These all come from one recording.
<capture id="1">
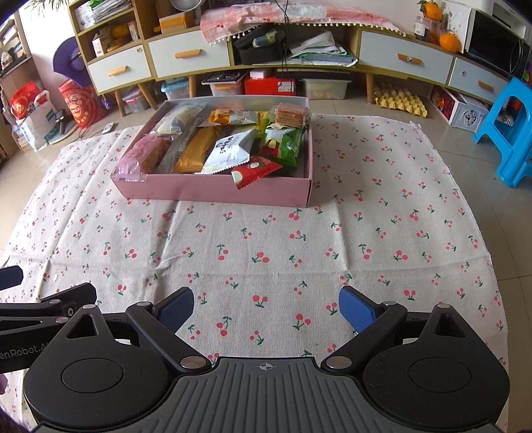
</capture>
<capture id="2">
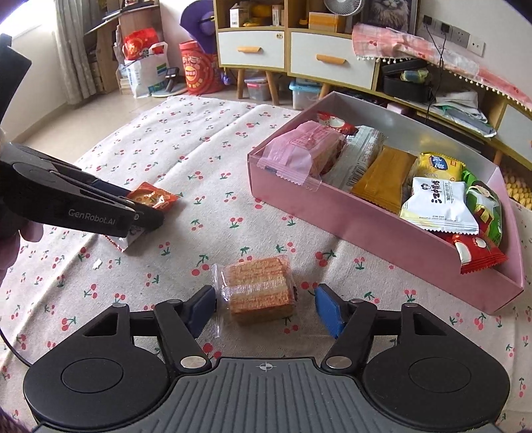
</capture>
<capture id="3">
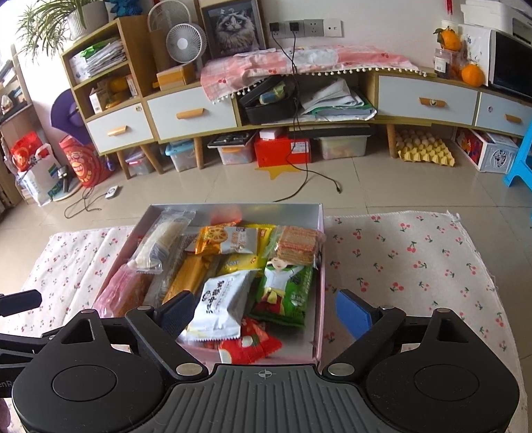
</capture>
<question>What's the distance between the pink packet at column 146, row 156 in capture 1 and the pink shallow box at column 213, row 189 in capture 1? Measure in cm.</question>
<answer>9.9 centimetres.</answer>
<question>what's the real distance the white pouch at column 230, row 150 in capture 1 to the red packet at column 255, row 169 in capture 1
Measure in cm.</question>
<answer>4.6 centimetres.</answer>
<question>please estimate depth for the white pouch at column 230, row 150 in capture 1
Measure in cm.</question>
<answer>26.7 centimetres.</answer>
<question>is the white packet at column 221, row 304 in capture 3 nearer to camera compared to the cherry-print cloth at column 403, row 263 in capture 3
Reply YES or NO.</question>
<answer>YES.</answer>
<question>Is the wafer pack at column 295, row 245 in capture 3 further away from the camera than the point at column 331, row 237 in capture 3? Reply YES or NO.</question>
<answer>NO.</answer>
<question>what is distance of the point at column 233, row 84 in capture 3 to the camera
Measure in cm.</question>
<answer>86.3 centimetres.</answer>
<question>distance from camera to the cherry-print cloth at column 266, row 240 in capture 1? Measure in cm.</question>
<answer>26.1 centimetres.</answer>
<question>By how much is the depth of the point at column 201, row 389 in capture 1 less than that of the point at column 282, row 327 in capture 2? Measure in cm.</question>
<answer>10.2 centimetres.</answer>
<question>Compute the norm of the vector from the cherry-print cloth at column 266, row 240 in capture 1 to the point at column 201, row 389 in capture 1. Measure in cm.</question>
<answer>21.8 centimetres.</answer>
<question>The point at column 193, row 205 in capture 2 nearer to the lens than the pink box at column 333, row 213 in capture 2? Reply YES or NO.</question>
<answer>NO.</answer>
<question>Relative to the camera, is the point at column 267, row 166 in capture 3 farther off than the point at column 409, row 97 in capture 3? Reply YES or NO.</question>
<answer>YES.</answer>
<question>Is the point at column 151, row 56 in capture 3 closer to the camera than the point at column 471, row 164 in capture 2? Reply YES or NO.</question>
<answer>NO.</answer>
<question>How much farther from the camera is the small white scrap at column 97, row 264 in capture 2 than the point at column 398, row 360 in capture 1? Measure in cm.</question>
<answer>12.8 centimetres.</answer>
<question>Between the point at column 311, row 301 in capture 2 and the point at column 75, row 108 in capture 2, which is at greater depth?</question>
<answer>The point at column 75, row 108 in capture 2.</answer>
